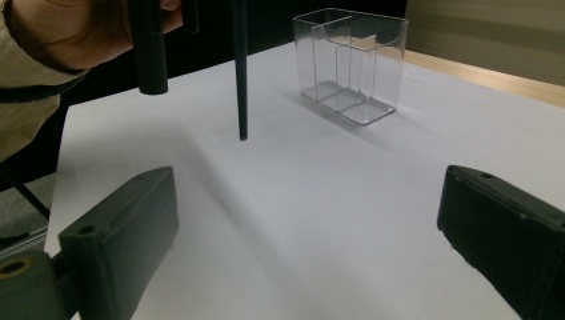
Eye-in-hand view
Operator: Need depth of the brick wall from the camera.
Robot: I can't find the brick wall in this picture.
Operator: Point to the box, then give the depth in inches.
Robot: (349, 63), 11.6 inches
